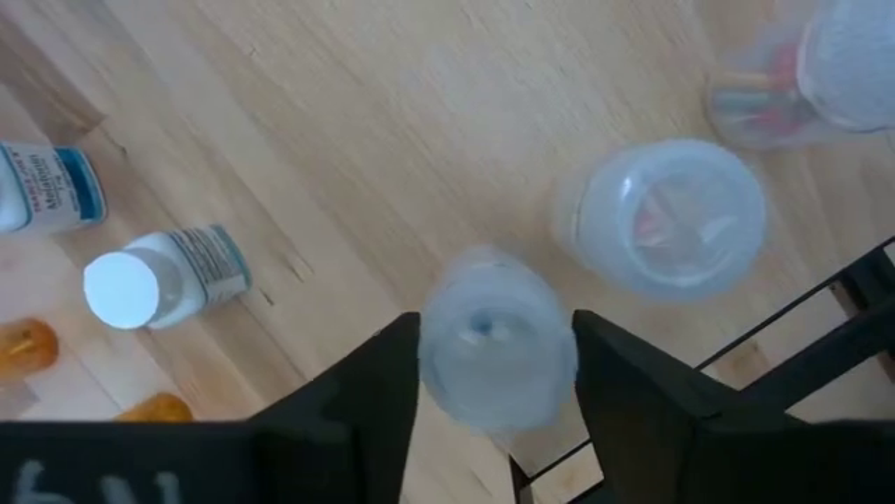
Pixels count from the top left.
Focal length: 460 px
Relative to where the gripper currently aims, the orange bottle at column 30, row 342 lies 292 millimetres left and 102 millimetres down.
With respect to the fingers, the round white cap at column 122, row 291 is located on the left.
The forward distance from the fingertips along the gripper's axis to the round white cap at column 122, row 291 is 104 millimetres.
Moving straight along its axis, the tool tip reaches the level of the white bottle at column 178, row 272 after 121 millimetres.
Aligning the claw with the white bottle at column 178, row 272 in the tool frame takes 155 millimetres left and 35 millimetres down.
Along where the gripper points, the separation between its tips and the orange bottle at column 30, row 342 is 162 millimetres.
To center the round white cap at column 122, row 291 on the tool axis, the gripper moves 174 millimetres left and 39 millimetres down.
